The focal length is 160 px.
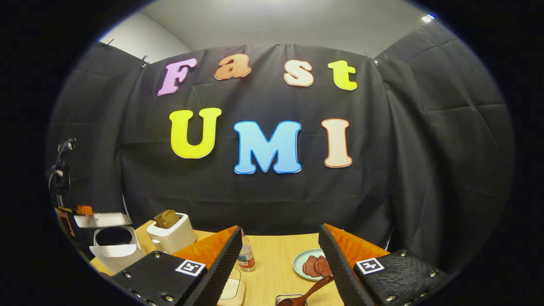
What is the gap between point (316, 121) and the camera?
2.715ft

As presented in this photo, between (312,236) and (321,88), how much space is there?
918 millimetres

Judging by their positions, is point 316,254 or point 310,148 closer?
point 316,254

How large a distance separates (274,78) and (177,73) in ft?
2.136

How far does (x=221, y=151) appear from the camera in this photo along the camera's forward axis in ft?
2.644

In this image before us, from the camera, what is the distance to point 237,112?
2.695 ft

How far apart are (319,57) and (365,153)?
2.604 ft

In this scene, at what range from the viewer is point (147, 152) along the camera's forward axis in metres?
0.745

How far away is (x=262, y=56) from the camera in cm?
85.6

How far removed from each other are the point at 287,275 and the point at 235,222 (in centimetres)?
47.9

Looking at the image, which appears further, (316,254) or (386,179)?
(386,179)

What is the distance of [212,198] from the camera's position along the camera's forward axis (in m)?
0.790

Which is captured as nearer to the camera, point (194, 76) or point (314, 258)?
point (314, 258)

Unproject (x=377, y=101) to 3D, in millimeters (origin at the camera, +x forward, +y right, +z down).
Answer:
(832, 691, -400)

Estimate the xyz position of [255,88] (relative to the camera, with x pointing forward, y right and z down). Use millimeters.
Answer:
(836, -97, -415)

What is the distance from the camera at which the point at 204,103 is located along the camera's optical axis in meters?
0.813

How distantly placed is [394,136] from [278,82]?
787 millimetres

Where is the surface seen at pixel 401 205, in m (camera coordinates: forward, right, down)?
(0.604, 0.701, 0.314)

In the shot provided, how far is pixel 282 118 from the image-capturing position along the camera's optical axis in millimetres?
828

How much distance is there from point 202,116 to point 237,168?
0.377 m

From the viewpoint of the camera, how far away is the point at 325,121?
32.50 inches
